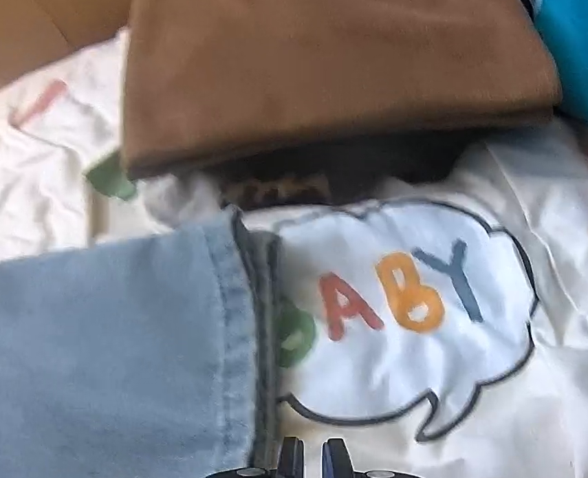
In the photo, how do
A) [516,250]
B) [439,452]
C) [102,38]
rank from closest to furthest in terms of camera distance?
1. [439,452]
2. [516,250]
3. [102,38]

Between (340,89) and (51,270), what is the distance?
0.22 metres

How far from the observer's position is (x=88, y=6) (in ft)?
1.85

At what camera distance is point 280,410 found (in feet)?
0.79

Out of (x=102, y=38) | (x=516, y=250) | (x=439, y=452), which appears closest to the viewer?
(x=439, y=452)

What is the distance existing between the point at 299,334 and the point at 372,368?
0.140 feet

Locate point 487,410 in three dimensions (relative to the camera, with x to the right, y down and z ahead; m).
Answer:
(0.091, 0.079, 0.220)

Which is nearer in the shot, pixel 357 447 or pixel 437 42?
pixel 357 447

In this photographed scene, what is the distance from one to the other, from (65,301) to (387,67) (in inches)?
9.39

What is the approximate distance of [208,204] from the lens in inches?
13.44

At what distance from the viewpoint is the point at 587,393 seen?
0.19 m

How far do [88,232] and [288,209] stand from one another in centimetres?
14.8

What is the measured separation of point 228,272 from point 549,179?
19.9cm

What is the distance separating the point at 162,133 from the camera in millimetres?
313

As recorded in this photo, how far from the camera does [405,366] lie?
0.803ft

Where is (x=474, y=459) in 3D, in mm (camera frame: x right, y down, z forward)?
(77, 92, 194)

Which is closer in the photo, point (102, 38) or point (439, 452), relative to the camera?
point (439, 452)

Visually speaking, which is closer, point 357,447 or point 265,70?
point 357,447

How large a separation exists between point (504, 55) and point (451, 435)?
211 millimetres

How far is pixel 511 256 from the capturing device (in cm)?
26.4

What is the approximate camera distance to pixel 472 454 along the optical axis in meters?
0.20

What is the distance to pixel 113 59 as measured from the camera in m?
0.53

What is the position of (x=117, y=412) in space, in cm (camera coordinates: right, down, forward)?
(-9.4, 8.8, 24.9)
